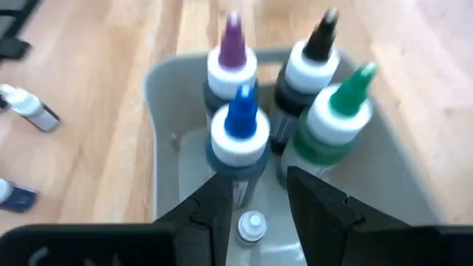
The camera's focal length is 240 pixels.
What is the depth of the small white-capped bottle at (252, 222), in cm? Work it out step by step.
Physical size ≈ 2.0 cm
Edge pixels: (252, 210), (252, 242)
Apparent size = 242 − 210 = 32 px
Distance = focal length × physical size ÷ apparent size = 240 × 2.0 ÷ 32 = 15.0 cm
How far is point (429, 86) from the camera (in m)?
0.26
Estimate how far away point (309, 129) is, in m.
0.13
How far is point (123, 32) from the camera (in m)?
0.29
